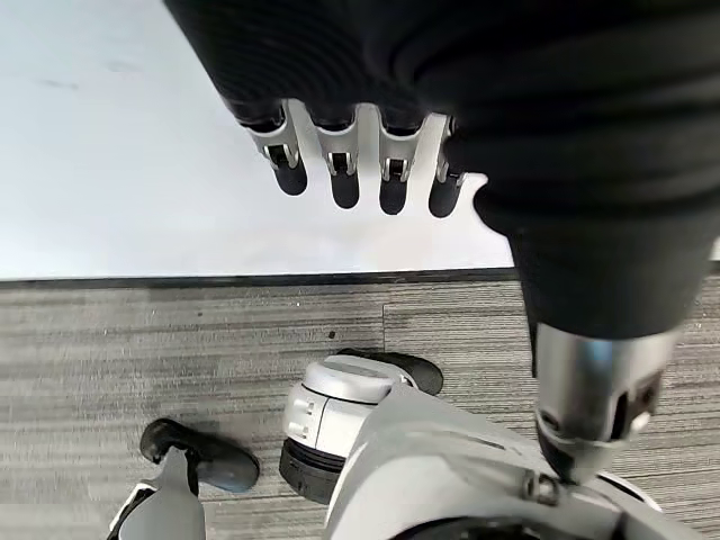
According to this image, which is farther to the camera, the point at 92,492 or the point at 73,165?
the point at 92,492

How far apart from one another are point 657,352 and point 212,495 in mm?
667

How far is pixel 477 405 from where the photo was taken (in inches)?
23.45

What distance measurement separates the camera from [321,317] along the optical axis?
0.592 metres

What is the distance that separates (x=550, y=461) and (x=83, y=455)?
0.727 meters

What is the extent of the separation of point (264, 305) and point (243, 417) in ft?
0.604

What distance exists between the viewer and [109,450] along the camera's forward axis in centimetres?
56.7

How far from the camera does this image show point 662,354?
6.8 cm

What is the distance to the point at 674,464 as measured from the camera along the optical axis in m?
0.606

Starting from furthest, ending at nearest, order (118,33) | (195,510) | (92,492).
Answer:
(92,492)
(195,510)
(118,33)

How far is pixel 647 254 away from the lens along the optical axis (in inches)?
2.20

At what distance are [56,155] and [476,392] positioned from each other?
0.589 meters

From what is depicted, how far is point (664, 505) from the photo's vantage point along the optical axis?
1.969 feet

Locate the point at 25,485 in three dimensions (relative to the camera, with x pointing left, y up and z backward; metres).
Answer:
(0.552, -0.315, -0.562)

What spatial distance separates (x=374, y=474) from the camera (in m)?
0.108

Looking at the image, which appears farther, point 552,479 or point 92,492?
point 92,492

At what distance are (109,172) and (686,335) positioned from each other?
0.833 metres

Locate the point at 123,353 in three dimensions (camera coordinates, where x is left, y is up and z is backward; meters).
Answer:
(0.397, -0.104, -0.576)

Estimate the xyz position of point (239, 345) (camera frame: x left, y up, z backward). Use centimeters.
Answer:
(21.2, -9.2, -58.1)

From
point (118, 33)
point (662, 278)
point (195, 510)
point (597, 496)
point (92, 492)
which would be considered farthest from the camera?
point (92, 492)

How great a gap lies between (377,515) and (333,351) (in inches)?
19.20

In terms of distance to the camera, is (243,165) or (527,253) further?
(243,165)

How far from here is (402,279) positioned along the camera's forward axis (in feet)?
1.974
